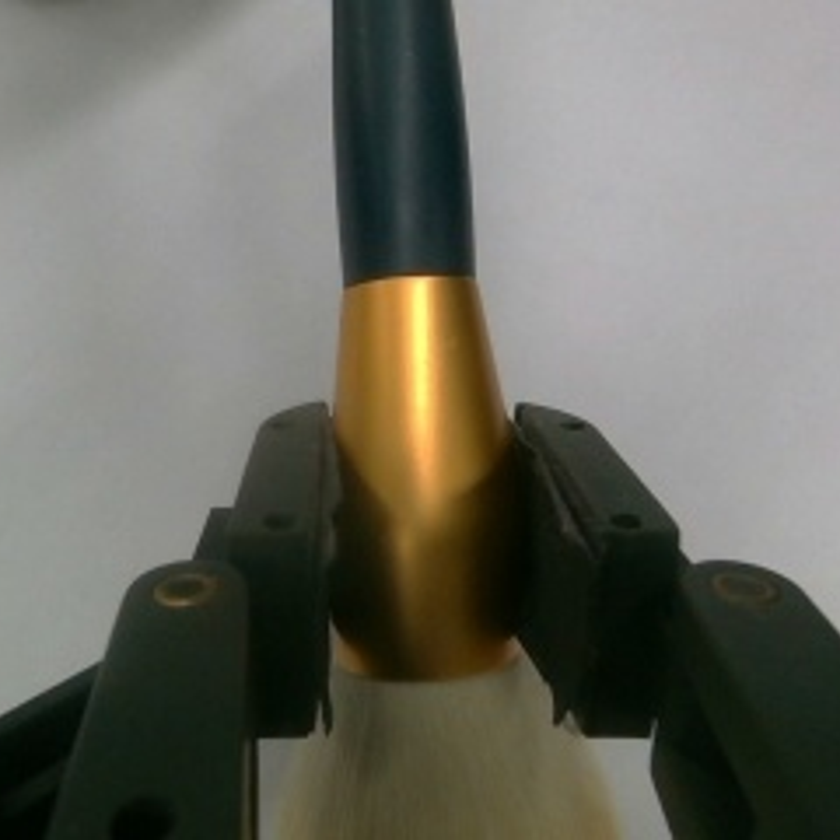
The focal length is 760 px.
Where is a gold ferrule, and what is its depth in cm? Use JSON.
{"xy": [425, 568], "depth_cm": 7.9}
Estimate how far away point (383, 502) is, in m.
0.080
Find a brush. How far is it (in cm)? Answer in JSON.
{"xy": [425, 649], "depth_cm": 8.0}
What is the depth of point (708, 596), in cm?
6.0
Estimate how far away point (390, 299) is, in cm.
8.1
